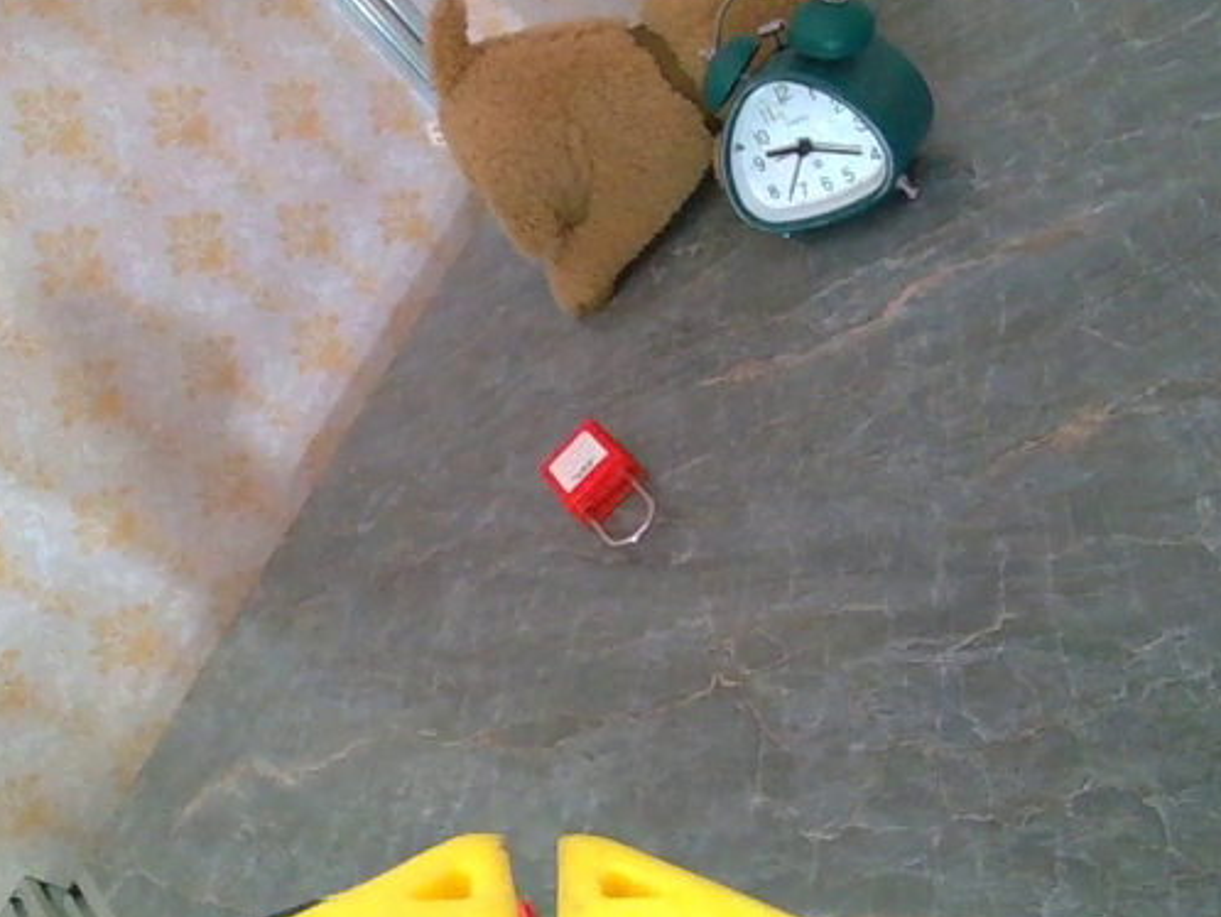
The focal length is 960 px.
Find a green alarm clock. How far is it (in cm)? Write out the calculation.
Position in the image: (825, 128)
Endpoints: (727, 119), (913, 65)
Apparent size = sqrt((913 - 727)^2 + (119 - 65)^2) = 194 px
Physical size ≈ 8.3 cm
Distance = focal length * physical size / apparent size = 960 * 8.3 / 194 = 41.1 cm
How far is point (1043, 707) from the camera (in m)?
0.28
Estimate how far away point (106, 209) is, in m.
0.70
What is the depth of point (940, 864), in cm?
27.3
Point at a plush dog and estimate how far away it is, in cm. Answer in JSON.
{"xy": [574, 126], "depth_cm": 51.2}
